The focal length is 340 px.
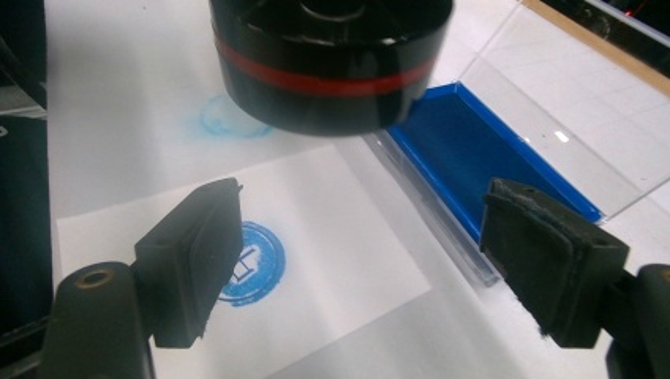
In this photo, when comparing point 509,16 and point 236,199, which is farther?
point 509,16

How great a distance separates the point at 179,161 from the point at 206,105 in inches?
2.06

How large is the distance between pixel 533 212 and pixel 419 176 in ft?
0.401

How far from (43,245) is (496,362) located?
0.211 meters

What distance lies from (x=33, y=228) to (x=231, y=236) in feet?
0.447

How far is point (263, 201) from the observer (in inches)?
7.35

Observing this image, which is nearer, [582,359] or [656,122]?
[582,359]

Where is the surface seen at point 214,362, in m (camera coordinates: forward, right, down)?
(0.136, -0.048, 0.069)

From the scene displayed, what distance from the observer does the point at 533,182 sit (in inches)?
8.07

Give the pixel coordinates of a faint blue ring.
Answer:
(229, 119)

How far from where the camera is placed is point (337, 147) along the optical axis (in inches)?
8.70

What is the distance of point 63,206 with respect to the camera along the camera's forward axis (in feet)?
0.551

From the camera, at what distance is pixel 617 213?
0.722 feet

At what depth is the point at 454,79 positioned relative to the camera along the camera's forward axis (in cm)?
29.3

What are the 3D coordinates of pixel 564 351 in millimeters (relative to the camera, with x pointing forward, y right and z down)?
(159, 107, 76)

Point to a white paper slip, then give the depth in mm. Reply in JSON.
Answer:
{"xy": [316, 229], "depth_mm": 181}

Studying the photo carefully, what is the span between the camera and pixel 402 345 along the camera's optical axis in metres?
0.150

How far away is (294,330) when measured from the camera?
148 millimetres

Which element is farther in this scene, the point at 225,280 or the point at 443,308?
the point at 443,308
